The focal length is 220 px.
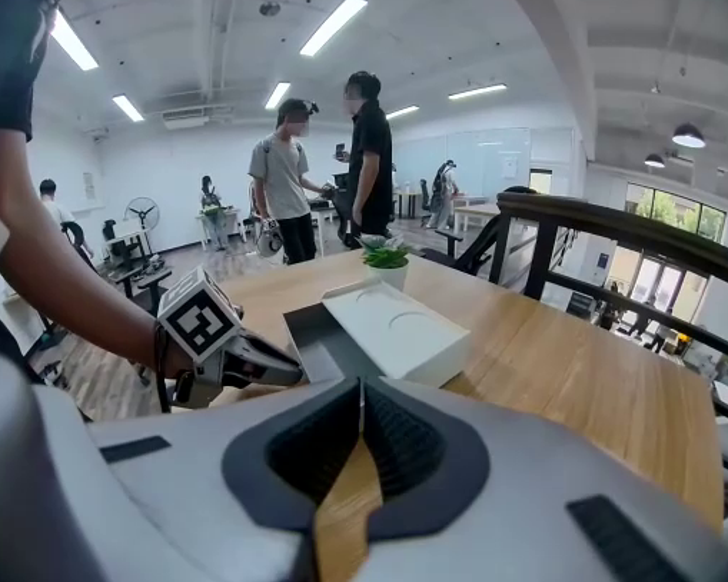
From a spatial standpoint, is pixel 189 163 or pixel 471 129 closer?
pixel 189 163

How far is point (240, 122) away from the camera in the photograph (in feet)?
12.22

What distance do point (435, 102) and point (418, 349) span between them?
20.649 feet

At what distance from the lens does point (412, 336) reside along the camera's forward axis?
1.038 ft

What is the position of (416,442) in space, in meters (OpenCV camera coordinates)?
(0.018, 0.052, 0.066)

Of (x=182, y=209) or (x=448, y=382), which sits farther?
(x=182, y=209)

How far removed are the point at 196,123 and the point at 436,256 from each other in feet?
18.61

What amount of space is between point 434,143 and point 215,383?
612.4 centimetres

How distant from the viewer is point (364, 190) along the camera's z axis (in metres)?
1.17

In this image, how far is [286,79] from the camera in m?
3.22

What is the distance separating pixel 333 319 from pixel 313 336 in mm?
53

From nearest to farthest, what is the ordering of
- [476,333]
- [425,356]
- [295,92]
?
[425,356] → [476,333] → [295,92]

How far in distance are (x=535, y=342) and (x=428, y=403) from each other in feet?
1.48

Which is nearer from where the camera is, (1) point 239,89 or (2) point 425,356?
(2) point 425,356

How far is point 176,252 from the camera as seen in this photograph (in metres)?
4.02

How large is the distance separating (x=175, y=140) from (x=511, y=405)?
6.27 meters

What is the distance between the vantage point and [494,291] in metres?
0.57

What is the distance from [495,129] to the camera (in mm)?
3615

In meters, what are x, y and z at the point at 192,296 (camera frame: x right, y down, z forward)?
(-0.171, 0.009, 0.182)

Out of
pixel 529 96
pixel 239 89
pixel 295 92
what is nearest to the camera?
pixel 529 96

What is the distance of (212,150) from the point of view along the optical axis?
3658mm

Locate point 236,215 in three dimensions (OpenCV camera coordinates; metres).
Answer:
(-2.946, -1.703, 4.346)

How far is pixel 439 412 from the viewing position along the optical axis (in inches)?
2.69
